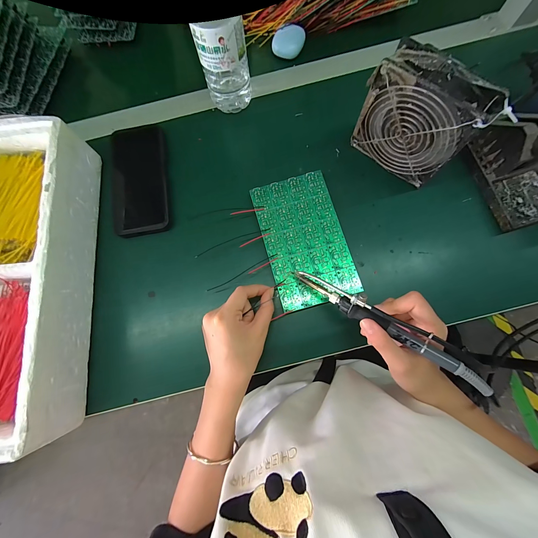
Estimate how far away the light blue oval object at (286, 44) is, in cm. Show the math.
Edges: (288, 24), (288, 60)
Actual span ≈ 5.6 cm
Apparent span = 60 − 24 = 36 px
Focal length ≈ 250 px
Distance from the camera = focal length × actual span ÷ apparent span = 250 × 5.6 ÷ 36 = 38.9 cm
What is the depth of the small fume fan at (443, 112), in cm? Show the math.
Edges: (396, 48), (516, 121)
Actual span ≈ 17.0 cm
Apparent span = √((516 − 396)² + (121 − 48)²) = 140 px
Distance from the camera = focal length × actual span ÷ apparent span = 250 × 17.0 ÷ 140 = 30.4 cm
